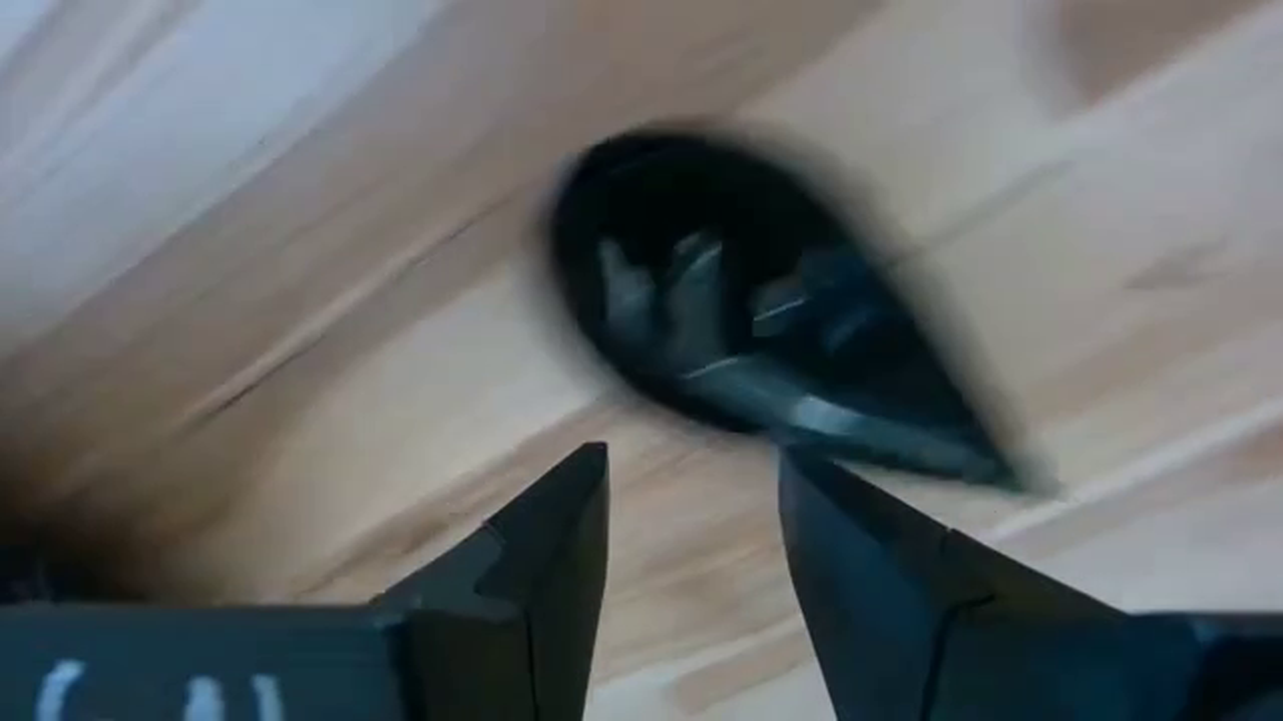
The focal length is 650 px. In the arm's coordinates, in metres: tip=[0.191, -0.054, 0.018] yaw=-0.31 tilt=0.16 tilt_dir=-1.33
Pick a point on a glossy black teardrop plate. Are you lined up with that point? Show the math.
Glossy black teardrop plate: at (772, 323)
Going straight down, the gripper lands at: (691, 426)
Offset right in the image ~ 0.014 m
Offset up in the image ~ 0.020 m
Image right, in the arm's axes = (cos(yaw), sin(yaw)) = (cos(-0.31), sin(-0.31)) = (0.952, -0.305)
Image up, in the arm's axes = (-sin(yaw), cos(yaw)) = (0.305, 0.952)
Move = offset right * image right + offset up * image up = 0.014 * (0.952, -0.305) + 0.020 * (0.305, 0.952) = (0.019, 0.015) m
Target = tip + move = (0.191, -0.054) + (0.019, 0.015) = (0.210, -0.039) m
Length of the move = sqrt(0.019**2 + 0.015**2) = 0.024 m
Lined up (within 0.02 m)? 0.024 >= 0.02, so no
